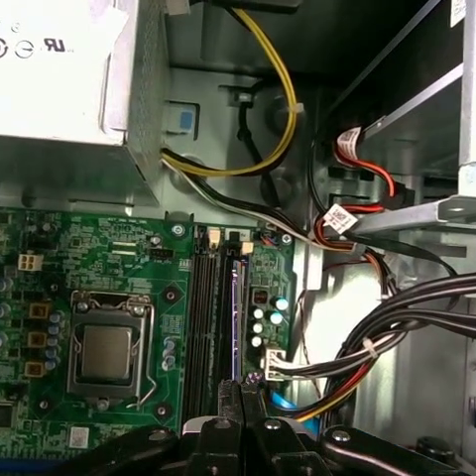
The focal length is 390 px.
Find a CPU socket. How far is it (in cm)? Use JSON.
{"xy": [112, 324], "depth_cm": 25.2}
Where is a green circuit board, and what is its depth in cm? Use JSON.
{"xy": [6, 406], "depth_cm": 24.9}
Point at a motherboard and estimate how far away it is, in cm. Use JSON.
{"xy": [81, 327], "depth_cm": 25.0}
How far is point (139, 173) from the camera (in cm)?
15.9
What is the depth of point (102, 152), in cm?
12.9
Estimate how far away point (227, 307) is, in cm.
25.8
